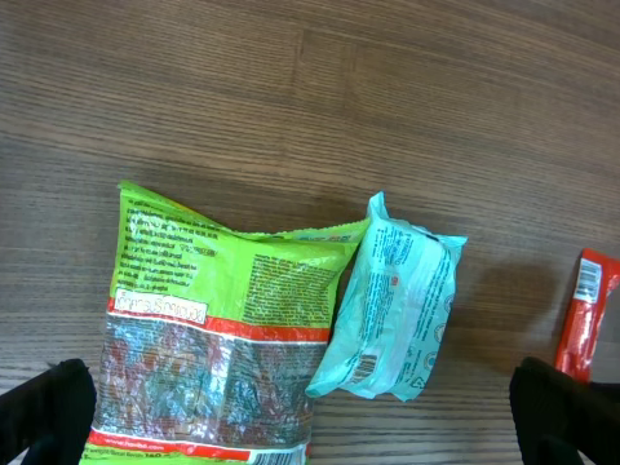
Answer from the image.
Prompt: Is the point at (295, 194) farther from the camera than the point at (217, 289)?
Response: yes

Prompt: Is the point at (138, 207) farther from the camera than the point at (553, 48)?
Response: no

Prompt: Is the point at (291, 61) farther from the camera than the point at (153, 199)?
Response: yes

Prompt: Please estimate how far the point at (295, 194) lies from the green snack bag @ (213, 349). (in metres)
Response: ~0.106 m

